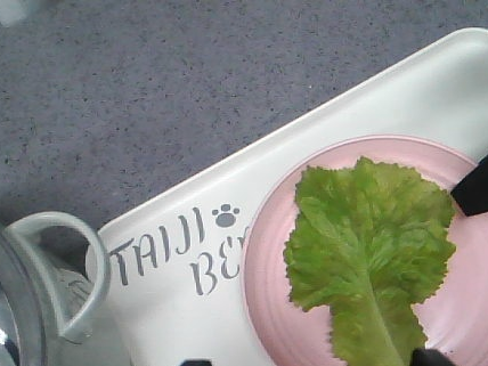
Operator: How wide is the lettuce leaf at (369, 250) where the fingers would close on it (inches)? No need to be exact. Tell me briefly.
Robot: Looks like 4 inches.
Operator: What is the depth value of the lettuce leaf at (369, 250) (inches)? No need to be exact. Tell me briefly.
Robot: Somewhere near 15 inches.
